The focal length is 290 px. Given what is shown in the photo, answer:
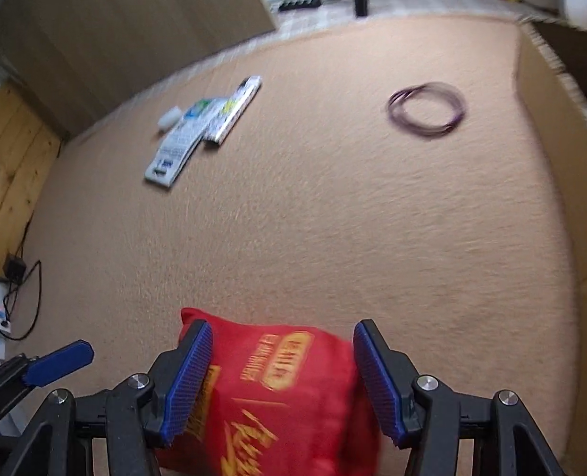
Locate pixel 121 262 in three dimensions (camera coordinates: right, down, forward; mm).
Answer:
(-164, 22, 242)

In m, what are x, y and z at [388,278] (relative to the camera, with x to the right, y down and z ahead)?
(0.050, 0.021, 0.146)

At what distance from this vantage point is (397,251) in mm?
150

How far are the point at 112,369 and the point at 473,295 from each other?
10.68 inches

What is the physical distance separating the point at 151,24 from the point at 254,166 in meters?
0.330

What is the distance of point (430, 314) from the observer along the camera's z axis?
0.427 ft

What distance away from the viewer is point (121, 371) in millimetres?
192

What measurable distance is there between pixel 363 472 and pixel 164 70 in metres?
0.526

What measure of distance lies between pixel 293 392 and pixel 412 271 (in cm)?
8.5

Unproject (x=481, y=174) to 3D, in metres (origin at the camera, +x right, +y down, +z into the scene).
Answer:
(0.112, -0.039, 0.145)

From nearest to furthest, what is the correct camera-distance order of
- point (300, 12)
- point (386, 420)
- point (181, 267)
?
point (386, 420) < point (181, 267) < point (300, 12)

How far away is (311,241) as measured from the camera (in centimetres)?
17.2

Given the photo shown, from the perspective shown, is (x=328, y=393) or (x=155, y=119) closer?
(x=328, y=393)

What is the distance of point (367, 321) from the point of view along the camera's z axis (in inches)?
4.46

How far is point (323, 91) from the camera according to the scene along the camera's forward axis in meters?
0.222

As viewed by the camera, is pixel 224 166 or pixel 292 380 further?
pixel 224 166

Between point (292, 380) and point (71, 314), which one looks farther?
point (71, 314)

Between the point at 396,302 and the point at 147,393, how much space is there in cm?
11.9

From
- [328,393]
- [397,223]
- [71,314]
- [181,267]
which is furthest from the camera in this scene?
[71,314]

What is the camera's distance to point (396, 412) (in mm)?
67

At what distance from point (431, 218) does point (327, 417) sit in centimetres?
11.4

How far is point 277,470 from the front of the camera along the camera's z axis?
0.283 feet

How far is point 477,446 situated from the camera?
0.060 meters
